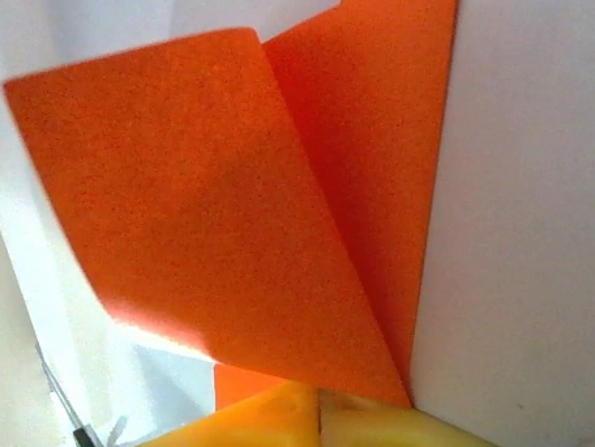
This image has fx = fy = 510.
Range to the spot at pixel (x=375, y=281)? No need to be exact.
around 72 mm

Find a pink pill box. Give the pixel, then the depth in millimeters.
not visible

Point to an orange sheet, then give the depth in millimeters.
(x=226, y=196), 70 mm

